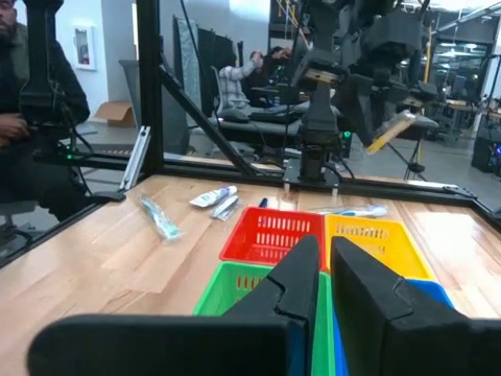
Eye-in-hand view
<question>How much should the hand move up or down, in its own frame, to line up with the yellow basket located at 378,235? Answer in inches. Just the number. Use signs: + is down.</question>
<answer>+7.0</answer>
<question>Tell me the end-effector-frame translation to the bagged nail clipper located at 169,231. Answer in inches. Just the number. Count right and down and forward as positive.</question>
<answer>-8.1, +7.1, +14.0</answer>
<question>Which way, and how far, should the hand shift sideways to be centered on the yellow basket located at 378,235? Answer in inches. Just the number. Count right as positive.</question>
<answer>+4.0</answer>
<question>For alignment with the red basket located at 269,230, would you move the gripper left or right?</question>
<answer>left</answer>
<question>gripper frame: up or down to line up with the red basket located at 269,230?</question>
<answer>down</answer>
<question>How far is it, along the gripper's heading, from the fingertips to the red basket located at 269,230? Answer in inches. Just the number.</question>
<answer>13.5</answer>
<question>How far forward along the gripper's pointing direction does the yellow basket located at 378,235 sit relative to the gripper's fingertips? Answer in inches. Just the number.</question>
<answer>13.4</answer>
